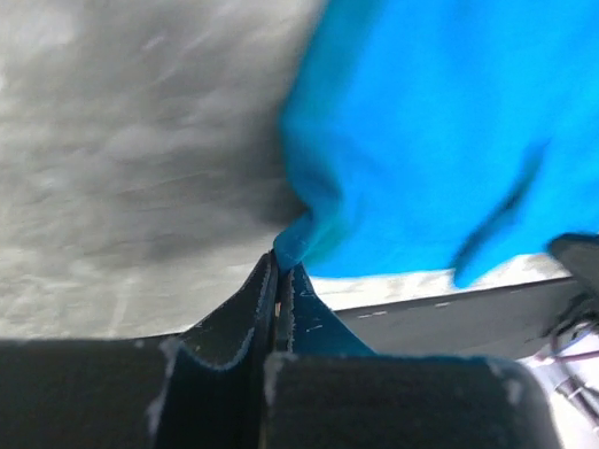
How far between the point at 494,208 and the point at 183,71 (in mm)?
159

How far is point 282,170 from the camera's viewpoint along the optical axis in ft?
0.475

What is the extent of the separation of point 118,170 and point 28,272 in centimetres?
4.4

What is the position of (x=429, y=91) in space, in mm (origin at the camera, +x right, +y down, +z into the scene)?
(41, -42, 140)

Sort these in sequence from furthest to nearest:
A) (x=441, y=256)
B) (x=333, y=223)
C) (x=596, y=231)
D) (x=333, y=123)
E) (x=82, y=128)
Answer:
(x=596, y=231) > (x=441, y=256) > (x=333, y=223) > (x=333, y=123) > (x=82, y=128)

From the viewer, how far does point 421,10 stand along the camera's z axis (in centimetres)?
11.7

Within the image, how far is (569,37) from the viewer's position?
151mm

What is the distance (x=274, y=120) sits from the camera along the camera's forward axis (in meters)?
0.129

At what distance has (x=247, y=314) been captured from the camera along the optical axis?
3.73 inches

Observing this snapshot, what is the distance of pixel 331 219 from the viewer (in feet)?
0.500

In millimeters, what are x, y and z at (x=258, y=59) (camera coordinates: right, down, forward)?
(-10, -42, 114)

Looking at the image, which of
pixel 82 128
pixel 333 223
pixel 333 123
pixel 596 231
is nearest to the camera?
pixel 82 128

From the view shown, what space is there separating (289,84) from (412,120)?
1.80 inches

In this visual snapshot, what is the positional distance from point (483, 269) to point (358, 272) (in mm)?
86

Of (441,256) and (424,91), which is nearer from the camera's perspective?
(424,91)

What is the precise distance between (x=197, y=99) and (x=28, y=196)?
1.97 inches

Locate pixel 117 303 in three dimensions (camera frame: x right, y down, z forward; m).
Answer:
(-0.063, 0.028, 0.157)

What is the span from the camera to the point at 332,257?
0.182 meters

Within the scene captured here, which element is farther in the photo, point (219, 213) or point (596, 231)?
point (596, 231)

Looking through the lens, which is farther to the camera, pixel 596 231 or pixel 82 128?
pixel 596 231

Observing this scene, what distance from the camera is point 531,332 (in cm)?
41.1

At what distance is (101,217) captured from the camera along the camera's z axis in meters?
0.128

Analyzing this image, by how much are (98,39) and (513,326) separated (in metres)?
0.376
